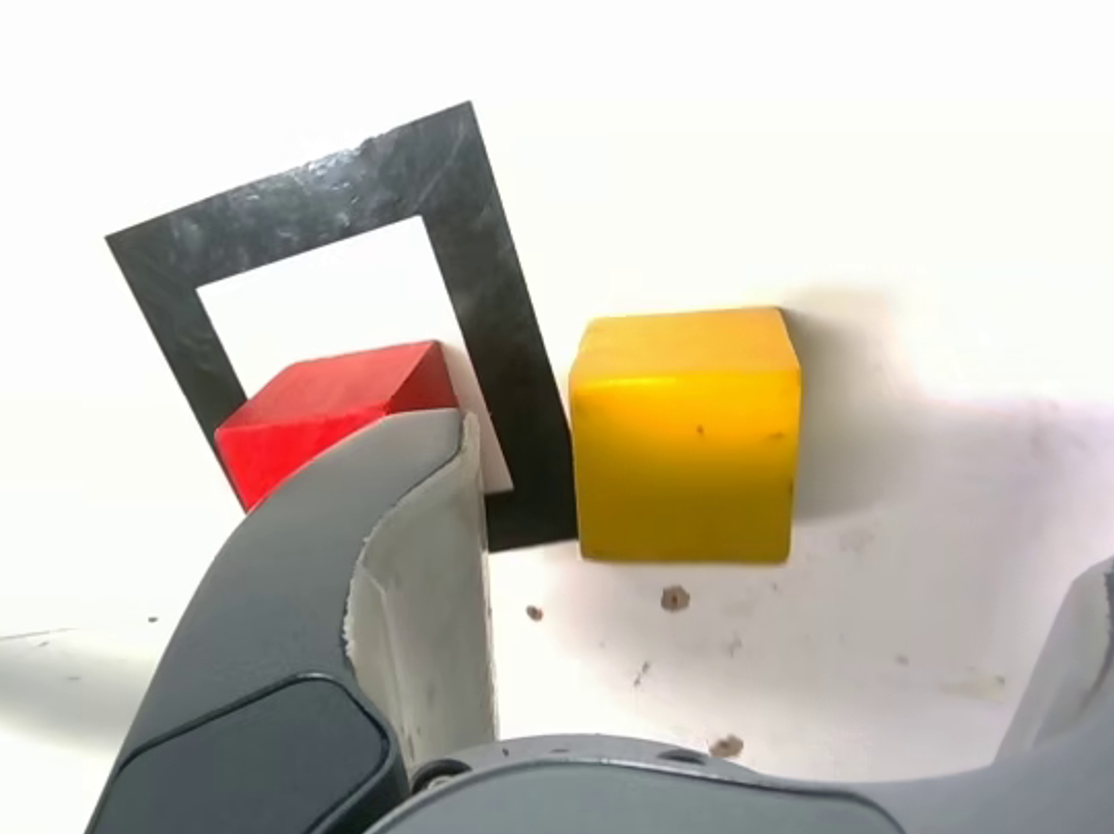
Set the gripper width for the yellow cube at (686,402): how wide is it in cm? 3.9cm
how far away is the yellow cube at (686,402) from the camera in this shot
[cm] 14.1cm
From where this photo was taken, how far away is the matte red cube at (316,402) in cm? 16.9cm
